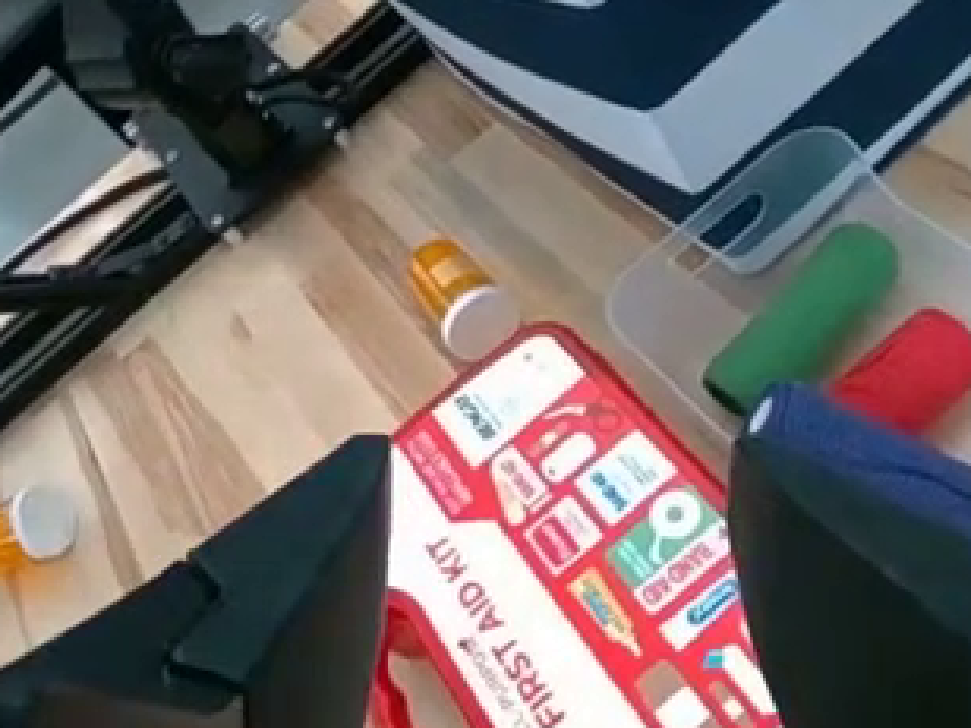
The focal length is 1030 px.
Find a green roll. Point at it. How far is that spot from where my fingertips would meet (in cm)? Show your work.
Where the fingertips would meet: pixel (563, 476), depth ≈ 10.9 cm
Green roll: pixel (802, 326), depth ≈ 47.0 cm
Forward = object depth − fingertip depth = 47.0 − 10.9 = 36.1 cm
Right of the fingertips ≈ 14.5 cm
Down from the fingertips ≈ -0.7 cm
Distance = √(forward² + right² + down²) = √(36.1² + 14.5² + (-0.7)²) = 38.9 cm
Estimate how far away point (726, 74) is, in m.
0.43
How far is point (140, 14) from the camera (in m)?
0.64
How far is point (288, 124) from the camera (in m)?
0.75
